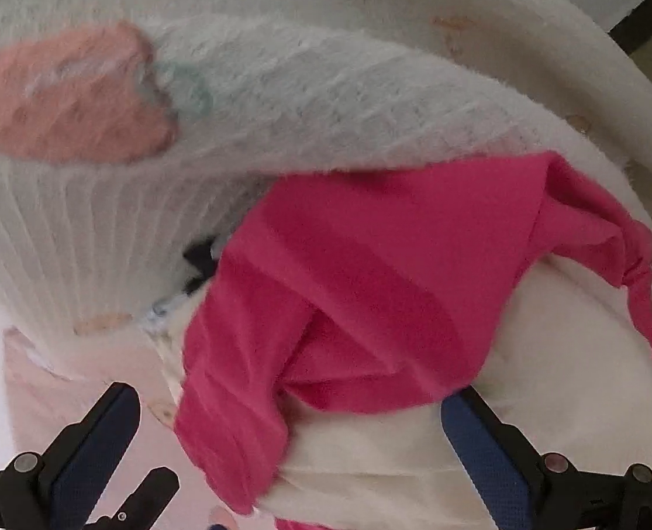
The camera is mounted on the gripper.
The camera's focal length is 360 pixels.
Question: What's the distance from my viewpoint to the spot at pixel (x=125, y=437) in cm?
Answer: around 8.6cm

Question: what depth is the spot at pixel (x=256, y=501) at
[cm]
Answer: around 18.1cm

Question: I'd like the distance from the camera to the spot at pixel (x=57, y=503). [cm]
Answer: around 4.8cm

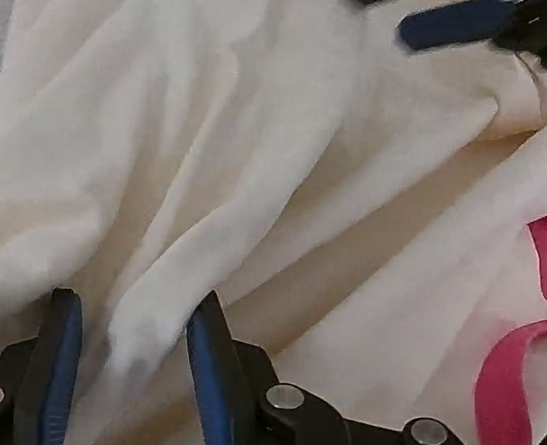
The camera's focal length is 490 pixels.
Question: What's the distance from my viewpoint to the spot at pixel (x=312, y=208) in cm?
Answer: around 16.3cm

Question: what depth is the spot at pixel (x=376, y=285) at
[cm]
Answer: around 17.2cm

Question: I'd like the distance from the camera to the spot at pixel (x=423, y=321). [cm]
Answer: around 18.5cm

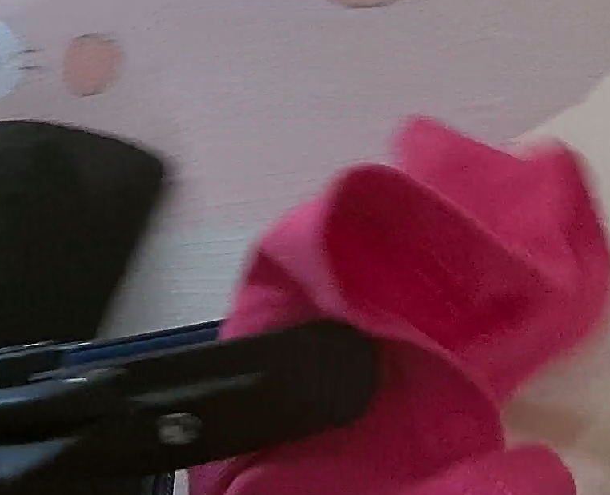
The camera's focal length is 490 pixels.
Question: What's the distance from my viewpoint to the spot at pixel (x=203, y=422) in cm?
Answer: around 6.1cm

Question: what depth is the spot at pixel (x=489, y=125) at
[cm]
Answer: around 22.1cm

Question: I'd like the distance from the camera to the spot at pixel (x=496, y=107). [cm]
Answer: around 22.2cm

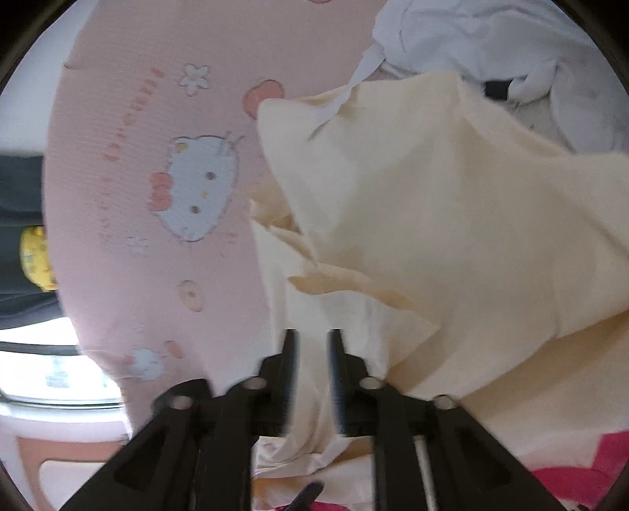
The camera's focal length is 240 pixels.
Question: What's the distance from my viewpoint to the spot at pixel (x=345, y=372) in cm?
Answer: around 8.2cm

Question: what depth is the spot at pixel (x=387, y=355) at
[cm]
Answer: around 13.1cm

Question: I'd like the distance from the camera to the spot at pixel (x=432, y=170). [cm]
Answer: around 13.1cm

